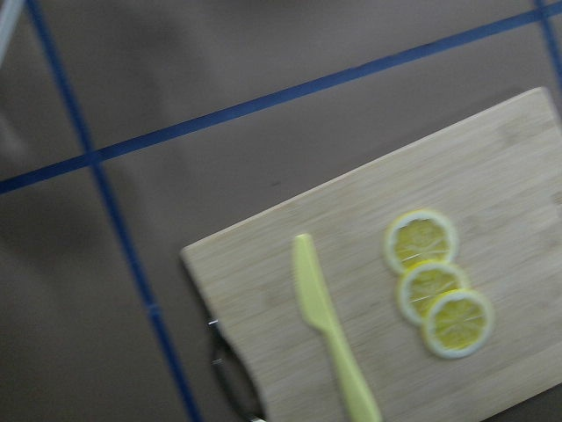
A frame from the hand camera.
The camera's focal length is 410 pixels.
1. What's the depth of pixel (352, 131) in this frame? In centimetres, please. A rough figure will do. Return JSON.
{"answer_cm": 34}
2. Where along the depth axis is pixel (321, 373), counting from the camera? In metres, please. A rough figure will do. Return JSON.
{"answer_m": 0.34}
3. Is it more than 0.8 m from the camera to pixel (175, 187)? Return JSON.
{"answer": false}
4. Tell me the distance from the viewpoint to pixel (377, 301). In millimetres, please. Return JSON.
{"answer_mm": 336}
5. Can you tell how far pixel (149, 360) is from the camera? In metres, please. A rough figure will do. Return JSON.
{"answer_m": 0.34}
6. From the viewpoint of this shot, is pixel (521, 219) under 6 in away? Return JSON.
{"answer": false}
